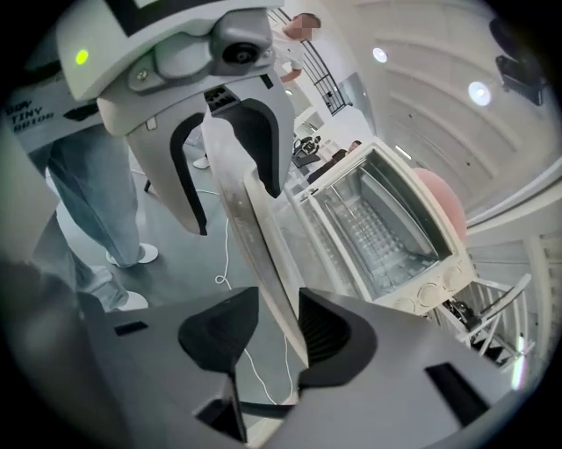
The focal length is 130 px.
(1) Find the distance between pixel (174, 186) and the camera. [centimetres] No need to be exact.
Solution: 7 centimetres
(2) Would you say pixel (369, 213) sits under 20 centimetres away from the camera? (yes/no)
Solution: no
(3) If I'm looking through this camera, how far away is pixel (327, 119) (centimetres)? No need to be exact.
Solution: 452 centimetres
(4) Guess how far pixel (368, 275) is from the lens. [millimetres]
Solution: 407 millimetres
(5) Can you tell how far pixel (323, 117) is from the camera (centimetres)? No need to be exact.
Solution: 441 centimetres
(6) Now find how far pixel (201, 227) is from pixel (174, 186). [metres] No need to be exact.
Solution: 0.04 metres
